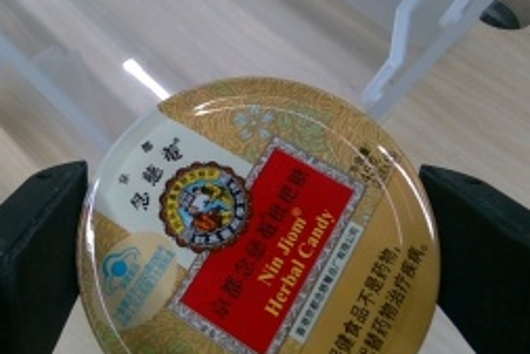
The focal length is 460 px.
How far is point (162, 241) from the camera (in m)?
0.081
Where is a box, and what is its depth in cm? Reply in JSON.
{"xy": [139, 1], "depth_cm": 30.8}
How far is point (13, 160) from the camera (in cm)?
25.5
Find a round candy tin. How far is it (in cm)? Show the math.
Position in the image: (258, 252)
Opposite edges: (80, 240), (434, 240)
Apparent span = 434 - 80 = 354 px
Actual span ≈ 6.4 cm
Distance from the camera = focal length * actual span / apparent span = 460 * 6.4 / 354 = 8.3 cm
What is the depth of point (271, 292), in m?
0.079
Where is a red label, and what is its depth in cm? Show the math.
Position in the image: (244, 290)
Opposite edges: (222, 327), (319, 170)
Apparent span = sqrt((319 - 222)^2 + (327 - 170)^2) = 185 px
Actual span ≈ 3.3 cm
Distance from the camera = focal length * actual span / apparent span = 460 * 3.3 / 185 = 8.2 cm
